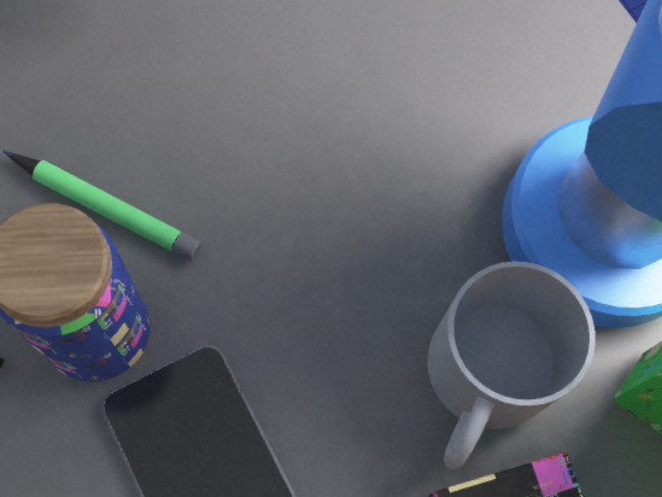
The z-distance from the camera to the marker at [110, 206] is 584 mm.
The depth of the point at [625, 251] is 535 mm.
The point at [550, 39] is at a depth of 654 mm.
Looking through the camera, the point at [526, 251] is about 566 mm away.
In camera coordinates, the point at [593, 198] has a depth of 515 mm.
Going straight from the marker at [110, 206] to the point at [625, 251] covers 309 mm.
